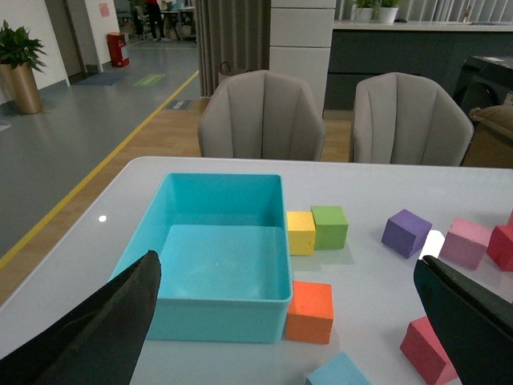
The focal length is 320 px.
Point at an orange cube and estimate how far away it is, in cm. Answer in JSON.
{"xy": [309, 322], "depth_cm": 41.9}
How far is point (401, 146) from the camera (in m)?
1.11
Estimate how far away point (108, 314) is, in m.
0.07
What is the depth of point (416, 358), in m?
0.41
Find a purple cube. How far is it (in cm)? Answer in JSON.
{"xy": [405, 234], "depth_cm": 57.1}
